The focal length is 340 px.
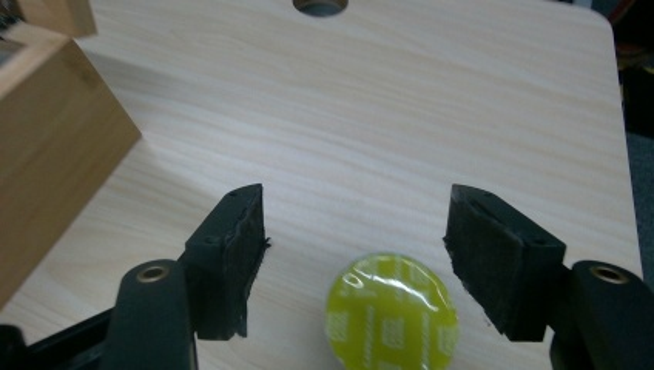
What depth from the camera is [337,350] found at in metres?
0.127

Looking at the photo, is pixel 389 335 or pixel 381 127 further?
pixel 381 127

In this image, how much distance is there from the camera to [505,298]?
0.232 ft

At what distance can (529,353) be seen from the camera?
158 mm

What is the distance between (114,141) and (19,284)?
8.6cm

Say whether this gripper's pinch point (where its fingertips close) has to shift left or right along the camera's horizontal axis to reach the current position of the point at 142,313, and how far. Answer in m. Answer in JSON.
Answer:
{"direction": "left", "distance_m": 0.039}

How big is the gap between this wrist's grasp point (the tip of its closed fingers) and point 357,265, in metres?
0.041

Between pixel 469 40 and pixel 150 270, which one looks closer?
pixel 150 270

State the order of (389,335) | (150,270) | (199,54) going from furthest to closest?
(199,54)
(389,335)
(150,270)

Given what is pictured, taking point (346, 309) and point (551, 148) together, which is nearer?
point (346, 309)

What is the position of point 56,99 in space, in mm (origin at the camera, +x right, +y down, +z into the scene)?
(-126, -40, 155)

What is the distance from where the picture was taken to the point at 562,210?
197 mm

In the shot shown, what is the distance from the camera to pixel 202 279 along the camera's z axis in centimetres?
6.9

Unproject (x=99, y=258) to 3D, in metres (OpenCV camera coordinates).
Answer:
(-0.120, 0.039, 0.177)

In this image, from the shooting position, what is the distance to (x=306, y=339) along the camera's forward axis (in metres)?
0.159

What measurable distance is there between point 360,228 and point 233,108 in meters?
0.121

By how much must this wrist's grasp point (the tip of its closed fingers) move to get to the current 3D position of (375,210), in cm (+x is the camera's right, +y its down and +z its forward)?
(1.9, 0.8, 8.1)

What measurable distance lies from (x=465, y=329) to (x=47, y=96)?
22.4 cm

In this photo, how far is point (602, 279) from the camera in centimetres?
6.0

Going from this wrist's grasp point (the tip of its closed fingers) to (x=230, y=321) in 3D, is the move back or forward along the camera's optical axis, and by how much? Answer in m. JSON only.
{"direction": "back", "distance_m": 0.041}

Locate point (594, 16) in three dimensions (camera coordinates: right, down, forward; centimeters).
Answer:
(24.4, -15.3, 30.3)

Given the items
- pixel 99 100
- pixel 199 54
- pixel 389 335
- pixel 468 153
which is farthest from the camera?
pixel 199 54

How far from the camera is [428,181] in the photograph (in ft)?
0.669

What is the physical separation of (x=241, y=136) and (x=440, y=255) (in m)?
0.142

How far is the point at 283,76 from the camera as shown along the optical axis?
0.816 ft

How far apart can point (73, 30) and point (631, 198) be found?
317mm

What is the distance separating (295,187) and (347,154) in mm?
40
